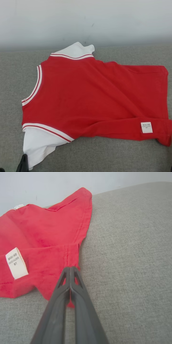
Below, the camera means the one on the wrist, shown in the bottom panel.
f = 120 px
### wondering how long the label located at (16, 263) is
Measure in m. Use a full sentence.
In real life, the label located at (16, 263) is about 0.034 meters long.

